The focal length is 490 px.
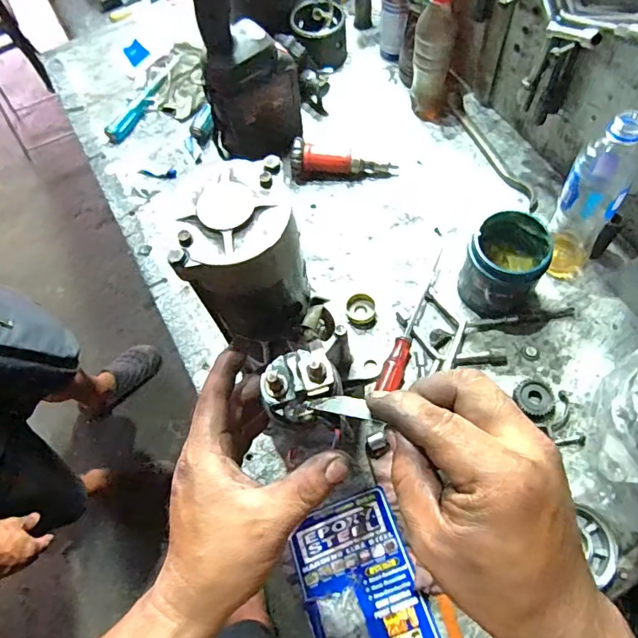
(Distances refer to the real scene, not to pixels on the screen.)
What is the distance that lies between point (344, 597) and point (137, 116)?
2.464 ft

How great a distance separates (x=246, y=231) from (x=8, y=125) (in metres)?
2.253

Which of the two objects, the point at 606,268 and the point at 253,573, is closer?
the point at 253,573

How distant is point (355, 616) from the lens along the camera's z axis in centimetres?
48.3

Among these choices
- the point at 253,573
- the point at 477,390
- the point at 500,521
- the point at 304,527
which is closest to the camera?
the point at 500,521

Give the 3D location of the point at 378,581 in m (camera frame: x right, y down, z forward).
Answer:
(0.061, 0.266, 0.495)

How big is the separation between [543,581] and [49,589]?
1611mm

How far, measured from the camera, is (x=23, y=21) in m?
1.713

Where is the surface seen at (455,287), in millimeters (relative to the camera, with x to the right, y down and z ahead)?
(177, -41, 625)

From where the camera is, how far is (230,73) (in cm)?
62.3

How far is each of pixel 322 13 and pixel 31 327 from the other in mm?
667

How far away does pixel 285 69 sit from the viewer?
25.43 inches

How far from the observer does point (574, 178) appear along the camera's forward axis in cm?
51.1

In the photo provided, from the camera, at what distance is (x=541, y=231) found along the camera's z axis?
54.4cm

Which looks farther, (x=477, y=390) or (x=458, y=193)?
(x=458, y=193)

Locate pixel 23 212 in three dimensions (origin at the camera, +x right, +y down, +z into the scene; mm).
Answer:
(-1101, -398, 1883)

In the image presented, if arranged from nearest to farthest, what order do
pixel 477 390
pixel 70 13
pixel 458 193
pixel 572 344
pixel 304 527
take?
1. pixel 477 390
2. pixel 304 527
3. pixel 572 344
4. pixel 458 193
5. pixel 70 13

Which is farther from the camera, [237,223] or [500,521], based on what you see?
[237,223]

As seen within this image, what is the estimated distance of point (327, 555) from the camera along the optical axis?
500 mm

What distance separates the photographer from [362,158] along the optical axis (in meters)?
0.701

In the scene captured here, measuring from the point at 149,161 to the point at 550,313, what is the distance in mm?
632

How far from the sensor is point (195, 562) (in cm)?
28.9

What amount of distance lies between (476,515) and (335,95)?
74.6 cm
